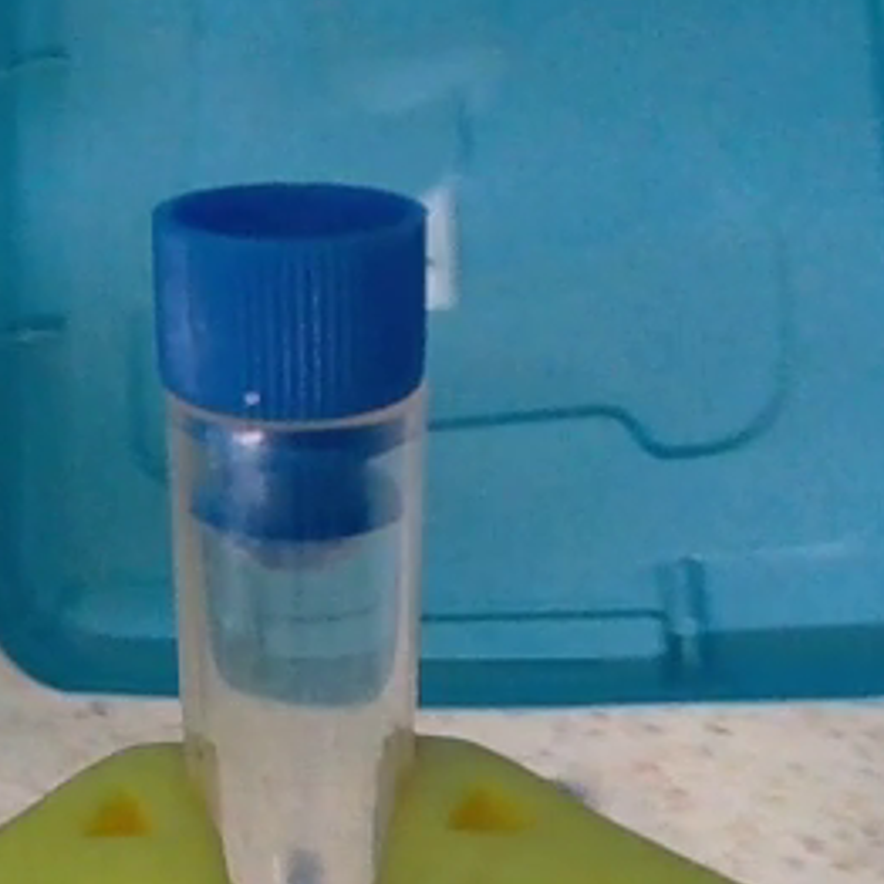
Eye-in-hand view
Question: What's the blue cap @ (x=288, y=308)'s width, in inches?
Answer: 0.6in.

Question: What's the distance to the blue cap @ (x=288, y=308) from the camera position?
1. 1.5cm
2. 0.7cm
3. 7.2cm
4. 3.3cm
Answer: 3. 7.2cm

